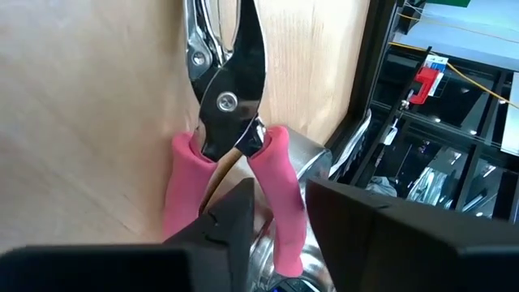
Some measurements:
Q: For the pliers, what's the left/right correction for the gripper?
A: 20mm left
Q: From what the wrist cam shows, up or down to be dead-on the pliers?
A: up
